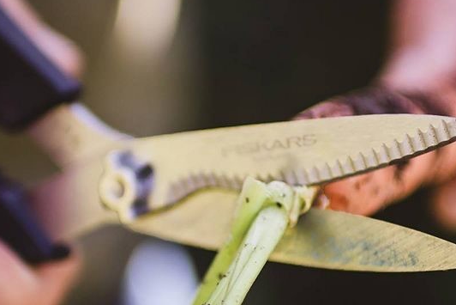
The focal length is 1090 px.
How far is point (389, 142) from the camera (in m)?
0.232
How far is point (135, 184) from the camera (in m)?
0.270
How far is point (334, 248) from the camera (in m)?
0.243
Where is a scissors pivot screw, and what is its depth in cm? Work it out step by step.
Pixel: (126, 185)
Edges: (123, 151), (129, 222)
Apparent size = sqrt((129 - 123)^2 + (222 - 151)^2) = 71 px
True size ≈ 1.8 cm
Depth = focal length * true size / apparent size = 1090 * 1.8 / 71 = 27.6 cm
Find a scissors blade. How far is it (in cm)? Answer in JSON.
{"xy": [312, 238], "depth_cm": 24.6}
